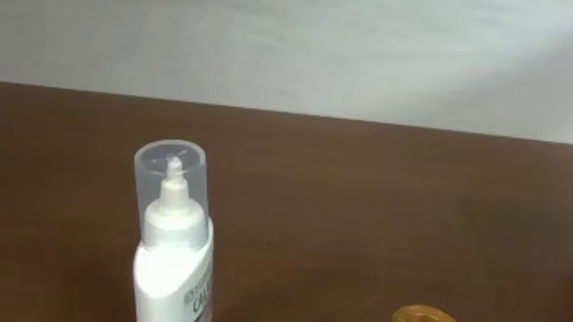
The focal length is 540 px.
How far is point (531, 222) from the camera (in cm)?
47.1
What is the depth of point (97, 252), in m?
0.381
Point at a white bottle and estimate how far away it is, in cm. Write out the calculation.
Pixel: (174, 250)
Edge pixels: (135, 279), (210, 280)
Apparent size = sqrt((210 - 135)**2 + (280 - 279)**2) = 75 px
Actual size ~ 3.4 cm
Depth = focal length * actual size / apparent size = 540 * 3.4 / 75 = 24.5 cm
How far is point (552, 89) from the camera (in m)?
0.603
